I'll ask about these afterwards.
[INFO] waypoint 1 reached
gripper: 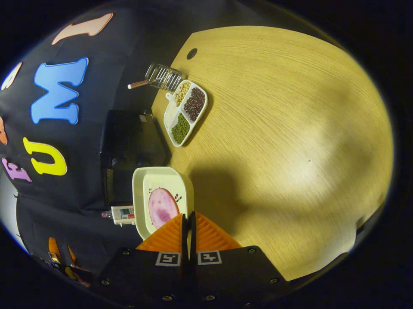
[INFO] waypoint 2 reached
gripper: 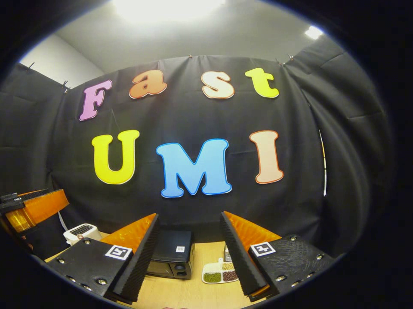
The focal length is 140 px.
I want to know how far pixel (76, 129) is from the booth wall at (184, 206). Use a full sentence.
Pixel (76, 129) and the booth wall at (184, 206) are 87.5cm apart.

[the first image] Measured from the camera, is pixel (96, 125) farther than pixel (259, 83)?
Yes

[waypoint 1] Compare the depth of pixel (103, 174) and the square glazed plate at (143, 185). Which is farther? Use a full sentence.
Seen from the camera, of pixel (103, 174) and the square glazed plate at (143, 185) the further one is pixel (103, 174).

